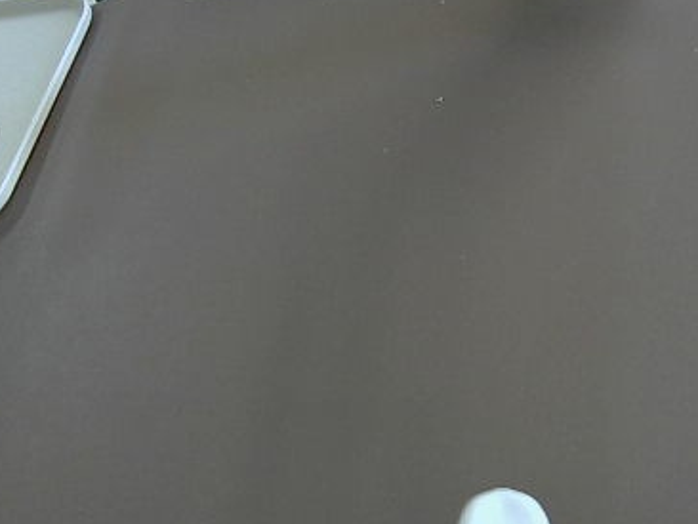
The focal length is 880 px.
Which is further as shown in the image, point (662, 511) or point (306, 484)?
point (306, 484)

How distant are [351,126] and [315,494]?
0.720 feet

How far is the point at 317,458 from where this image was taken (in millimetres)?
392

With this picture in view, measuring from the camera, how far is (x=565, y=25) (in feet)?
1.647

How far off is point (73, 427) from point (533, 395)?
0.746 ft

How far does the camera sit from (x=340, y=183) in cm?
48.6

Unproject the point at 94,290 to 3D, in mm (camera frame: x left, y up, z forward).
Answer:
(138, -16, 497)

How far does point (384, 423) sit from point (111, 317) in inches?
6.79

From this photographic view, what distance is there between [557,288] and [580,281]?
1.1 cm

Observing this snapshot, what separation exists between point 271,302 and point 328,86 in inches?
6.02

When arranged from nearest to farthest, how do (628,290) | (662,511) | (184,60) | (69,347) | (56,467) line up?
(662,511), (628,290), (56,467), (69,347), (184,60)

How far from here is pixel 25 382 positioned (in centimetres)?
47.4

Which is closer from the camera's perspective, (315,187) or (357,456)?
(357,456)

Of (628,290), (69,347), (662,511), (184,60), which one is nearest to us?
(662,511)

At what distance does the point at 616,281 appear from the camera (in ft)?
1.299

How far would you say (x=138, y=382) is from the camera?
17.73 inches

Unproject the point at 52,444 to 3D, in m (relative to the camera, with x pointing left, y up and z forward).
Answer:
(0.144, -0.090, 0.444)

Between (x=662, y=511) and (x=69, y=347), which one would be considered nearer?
(x=662, y=511)

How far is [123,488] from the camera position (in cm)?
41.6

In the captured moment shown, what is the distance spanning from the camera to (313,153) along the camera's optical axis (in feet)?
1.661

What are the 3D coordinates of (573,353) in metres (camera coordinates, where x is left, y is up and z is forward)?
(-0.099, -0.040, 0.382)

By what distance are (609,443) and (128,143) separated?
352mm

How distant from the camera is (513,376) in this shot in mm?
384
